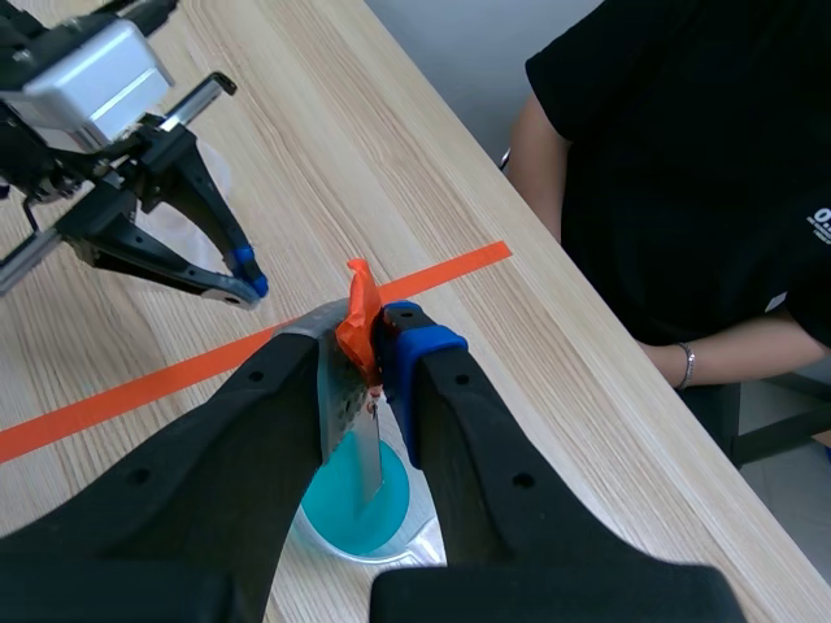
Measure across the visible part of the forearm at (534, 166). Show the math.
Real size ≈ 7.5 cm
Edges: (511, 164), (565, 169)
Apparent size = √((565 − 511)² + (169 − 164)²) = 54 px
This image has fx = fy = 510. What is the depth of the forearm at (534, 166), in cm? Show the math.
Distance = focal length × real size ÷ apparent size = 510 × 7.5 ÷ 54 = 70.8 cm
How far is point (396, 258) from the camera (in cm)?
47.8
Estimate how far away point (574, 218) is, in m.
0.704
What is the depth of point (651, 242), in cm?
64.4
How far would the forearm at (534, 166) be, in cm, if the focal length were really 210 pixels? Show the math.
Distance = focal length × real size ÷ apparent size = 210 × 7.5 ÷ 54 = 29.2 cm
